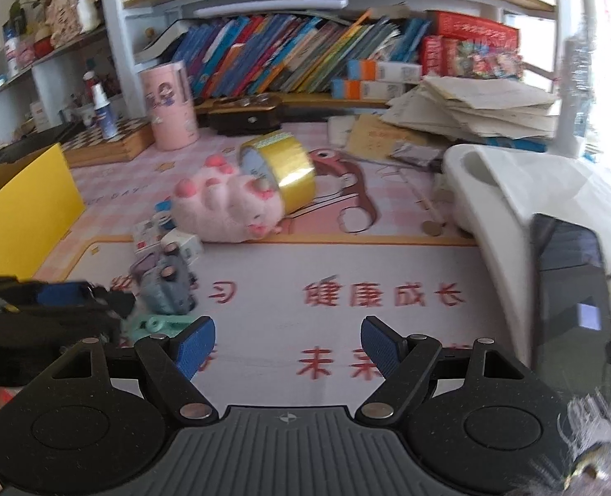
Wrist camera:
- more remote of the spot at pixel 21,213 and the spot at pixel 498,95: The spot at pixel 498,95
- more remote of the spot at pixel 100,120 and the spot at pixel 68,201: The spot at pixel 100,120
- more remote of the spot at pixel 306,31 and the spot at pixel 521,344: The spot at pixel 306,31
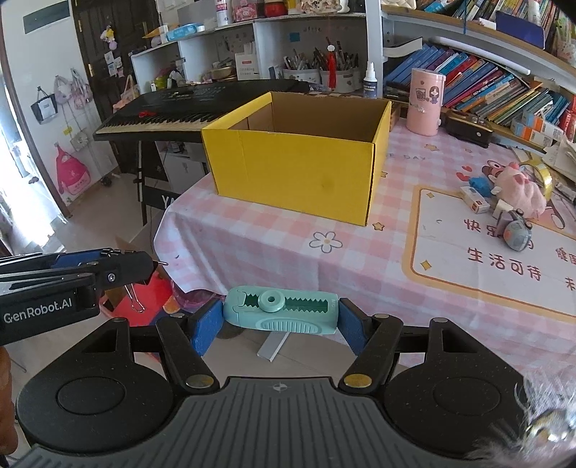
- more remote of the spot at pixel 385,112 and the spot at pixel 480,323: The spot at pixel 385,112
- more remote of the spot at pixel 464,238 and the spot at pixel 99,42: The spot at pixel 99,42
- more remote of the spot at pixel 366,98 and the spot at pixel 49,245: The spot at pixel 49,245
